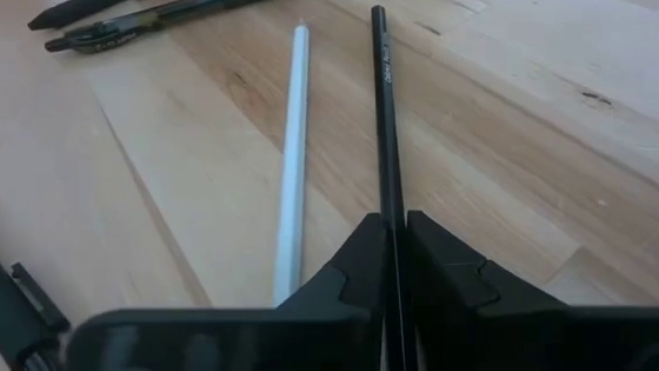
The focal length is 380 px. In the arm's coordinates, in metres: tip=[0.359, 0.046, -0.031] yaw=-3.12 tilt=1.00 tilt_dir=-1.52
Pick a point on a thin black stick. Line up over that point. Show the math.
Thin black stick: at (383, 113)
Going straight down, the gripper lands at: (394, 233)
Gap right in the picture ≈ -0.001 m
Gap up in the picture ≈ 0.047 m
Picture right, in the arm's axes = (cos(yaw), sin(yaw)) = (cos(-3.12), sin(-3.12)) = (-1.000, -0.022)
Picture up, in the arm's axes = (-sin(yaw), cos(yaw)) = (0.022, -1.000)
Move = gap right × picture right + gap up × picture up = -0.001 × (-1.000, -0.022) + 0.047 × (0.022, -1.000) = (0.002, -0.047) m
Goal = tip + move = (0.359, 0.046) + (0.002, -0.047) = (0.361, -0.001) m
Length of the move = √(0.002² + (-0.047)²) = 0.047 m
Already lined up (within 0.02 m)? 0.047 ≥ 0.02, so no
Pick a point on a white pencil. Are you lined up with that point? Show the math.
White pencil: at (292, 147)
Going straight down, the gripper lands at: (394, 233)
Gap right in the picture ≈ -0.033 m
Gap up in the picture ≈ 0.033 m
Picture right, in the arm's axes = (cos(yaw), sin(yaw)) = (cos(-3.12), sin(-3.12)) = (-1.000, -0.022)
Picture up, in the arm's axes = (-sin(yaw), cos(yaw)) = (0.022, -1.000)
Move = gap right × picture right + gap up × picture up = -0.033 × (-1.000, -0.022) + 0.033 × (0.022, -1.000) = (0.034, -0.032) m
Goal = tip + move = (0.359, 0.046) + (0.034, -0.032) = (0.393, 0.014) m
Length of the move = √(0.034² + (-0.032)²) = 0.047 m
Lined up (within 0.02 m)? 0.047 ≥ 0.02, so no
